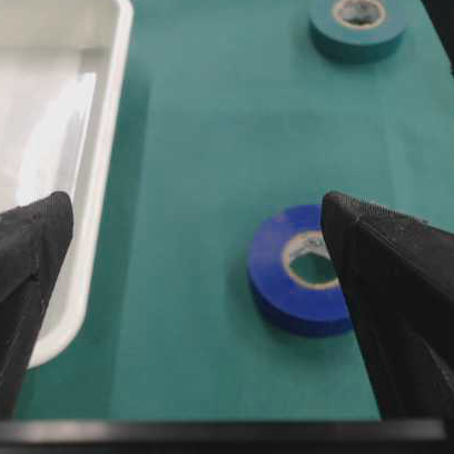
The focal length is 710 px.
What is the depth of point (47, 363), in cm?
37.6
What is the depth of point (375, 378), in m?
0.134
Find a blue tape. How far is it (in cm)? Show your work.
Location: (345, 42)
Opposite edges: (311, 25), (405, 25)
Apparent size = 405 - 311 = 94 px
Real size ≈ 6.8 cm
Depth = focal length · real size / apparent size = 710 · 6.8 / 94 = 51.4 cm
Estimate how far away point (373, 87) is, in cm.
49.7
